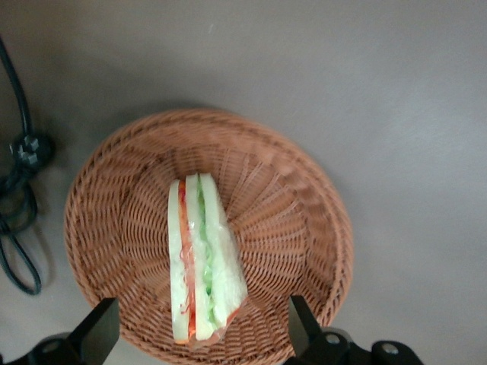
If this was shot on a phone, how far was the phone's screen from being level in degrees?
18°
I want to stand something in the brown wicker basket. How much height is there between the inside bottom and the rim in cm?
4 cm
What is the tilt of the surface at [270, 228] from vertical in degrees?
84°
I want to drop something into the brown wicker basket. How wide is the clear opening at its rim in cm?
27 cm
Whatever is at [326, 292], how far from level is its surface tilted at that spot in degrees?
68°
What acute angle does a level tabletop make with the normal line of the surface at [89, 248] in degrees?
32°
